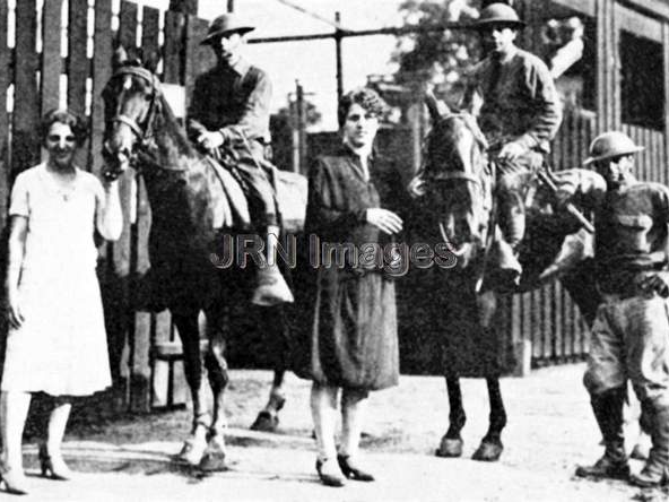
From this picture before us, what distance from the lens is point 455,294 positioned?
25.9 feet

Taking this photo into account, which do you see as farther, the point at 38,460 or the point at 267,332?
the point at 267,332

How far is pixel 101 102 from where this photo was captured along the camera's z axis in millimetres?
9273

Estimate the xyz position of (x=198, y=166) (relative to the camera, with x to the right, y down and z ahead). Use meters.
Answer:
(-1.01, -0.63, 7.70)

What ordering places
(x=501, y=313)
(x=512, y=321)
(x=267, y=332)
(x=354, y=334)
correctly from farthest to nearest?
(x=512, y=321) > (x=267, y=332) > (x=501, y=313) > (x=354, y=334)

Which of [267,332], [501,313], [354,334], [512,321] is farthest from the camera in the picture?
[512,321]

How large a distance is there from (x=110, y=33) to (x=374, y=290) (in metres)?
4.02

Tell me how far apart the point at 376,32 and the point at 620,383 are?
25.7 ft

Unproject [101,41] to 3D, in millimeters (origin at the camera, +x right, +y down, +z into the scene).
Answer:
(-2082, -1870, 9211)

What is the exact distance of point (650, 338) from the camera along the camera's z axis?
22.7 feet

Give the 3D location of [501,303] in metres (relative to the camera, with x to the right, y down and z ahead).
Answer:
(1.33, 0.42, 8.24)

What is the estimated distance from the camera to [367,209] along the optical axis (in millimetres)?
6648

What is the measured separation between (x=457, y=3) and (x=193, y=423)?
4224 cm

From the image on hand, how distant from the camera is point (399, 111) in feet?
121

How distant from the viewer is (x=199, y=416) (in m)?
7.71

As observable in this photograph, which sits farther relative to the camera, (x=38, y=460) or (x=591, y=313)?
(x=591, y=313)

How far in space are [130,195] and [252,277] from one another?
2.30m

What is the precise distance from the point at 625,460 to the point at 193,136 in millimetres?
4033

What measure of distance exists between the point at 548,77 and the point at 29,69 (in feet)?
13.9

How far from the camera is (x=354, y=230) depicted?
6.84 metres

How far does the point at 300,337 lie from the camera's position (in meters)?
6.88

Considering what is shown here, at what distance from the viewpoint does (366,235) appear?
6895 mm

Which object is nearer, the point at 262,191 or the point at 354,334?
the point at 354,334
